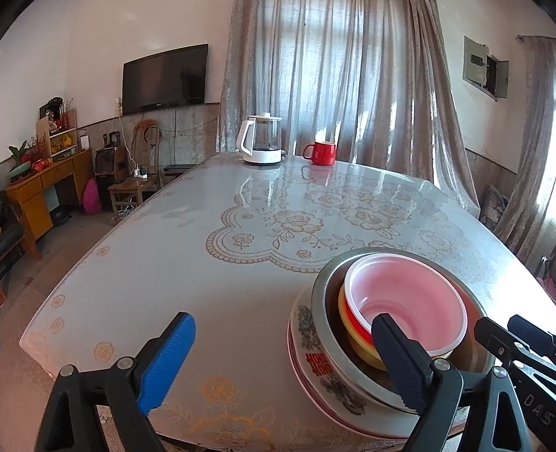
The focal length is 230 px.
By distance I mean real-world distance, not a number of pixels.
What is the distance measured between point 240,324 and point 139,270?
162mm

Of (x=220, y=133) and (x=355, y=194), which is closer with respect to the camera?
(x=355, y=194)

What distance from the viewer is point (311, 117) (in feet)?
5.842

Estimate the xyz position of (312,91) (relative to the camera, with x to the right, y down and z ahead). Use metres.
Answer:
(0.273, -1.118, 1.678)

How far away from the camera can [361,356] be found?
0.129m

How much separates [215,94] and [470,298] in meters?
2.186

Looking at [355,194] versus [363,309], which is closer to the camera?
[363,309]

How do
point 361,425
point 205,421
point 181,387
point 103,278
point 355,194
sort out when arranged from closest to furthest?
point 361,425
point 205,421
point 181,387
point 103,278
point 355,194

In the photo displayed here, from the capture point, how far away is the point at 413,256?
0.700 feet

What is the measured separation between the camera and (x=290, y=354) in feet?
0.507

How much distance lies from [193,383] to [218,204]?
0.361 meters

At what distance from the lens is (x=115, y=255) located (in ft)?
0.949

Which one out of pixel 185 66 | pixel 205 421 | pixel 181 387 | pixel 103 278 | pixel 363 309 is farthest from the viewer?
pixel 185 66

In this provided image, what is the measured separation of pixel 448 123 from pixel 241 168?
188.5 centimetres

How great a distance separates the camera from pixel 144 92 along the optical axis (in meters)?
1.755

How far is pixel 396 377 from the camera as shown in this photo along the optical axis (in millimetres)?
69

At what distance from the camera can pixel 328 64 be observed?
5.039 ft

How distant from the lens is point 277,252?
0.326 metres

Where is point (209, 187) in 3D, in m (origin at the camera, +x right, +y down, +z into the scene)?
(-0.168, -0.097, 0.551)

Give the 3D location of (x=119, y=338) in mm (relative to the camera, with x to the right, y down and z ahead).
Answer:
(-161, 107, 172)

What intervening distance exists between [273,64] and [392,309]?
1991 millimetres

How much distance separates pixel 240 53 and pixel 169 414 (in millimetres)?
2187
